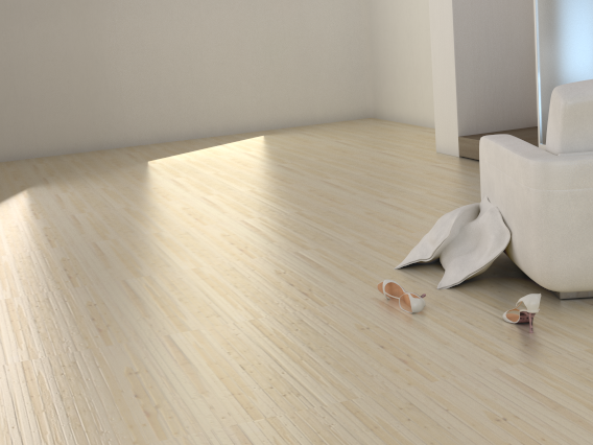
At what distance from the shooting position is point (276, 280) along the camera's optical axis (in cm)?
428

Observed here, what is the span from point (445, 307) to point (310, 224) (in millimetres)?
1713

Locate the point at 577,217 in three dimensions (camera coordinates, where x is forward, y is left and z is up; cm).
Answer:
(358, -106, 2)

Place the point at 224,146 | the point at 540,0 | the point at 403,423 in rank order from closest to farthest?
the point at 403,423 < the point at 540,0 < the point at 224,146

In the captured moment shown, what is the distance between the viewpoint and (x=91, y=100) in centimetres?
911

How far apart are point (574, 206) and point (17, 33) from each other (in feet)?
21.7

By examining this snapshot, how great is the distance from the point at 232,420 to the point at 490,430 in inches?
29.7

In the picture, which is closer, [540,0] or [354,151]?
[540,0]

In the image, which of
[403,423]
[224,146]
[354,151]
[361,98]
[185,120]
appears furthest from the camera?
[361,98]

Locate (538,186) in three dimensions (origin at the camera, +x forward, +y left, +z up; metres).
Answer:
(3.59, -0.92, 0.14)

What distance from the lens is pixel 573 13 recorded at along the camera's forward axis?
5.78 meters

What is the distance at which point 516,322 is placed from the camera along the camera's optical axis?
3519mm

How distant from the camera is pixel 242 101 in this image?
969 cm

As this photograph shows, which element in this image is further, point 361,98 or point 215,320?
point 361,98

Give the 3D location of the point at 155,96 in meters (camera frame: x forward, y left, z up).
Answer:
(9.34, 1.45, 1.28)

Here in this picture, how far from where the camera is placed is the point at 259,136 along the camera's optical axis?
940 cm

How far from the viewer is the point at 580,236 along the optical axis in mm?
3593

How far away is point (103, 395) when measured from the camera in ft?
10.1

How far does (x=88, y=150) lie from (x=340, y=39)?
297 cm

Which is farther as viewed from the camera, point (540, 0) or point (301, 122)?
point (301, 122)

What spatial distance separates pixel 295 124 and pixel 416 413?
732cm

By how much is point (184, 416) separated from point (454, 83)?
4833 mm

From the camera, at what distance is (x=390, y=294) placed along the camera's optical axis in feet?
12.8
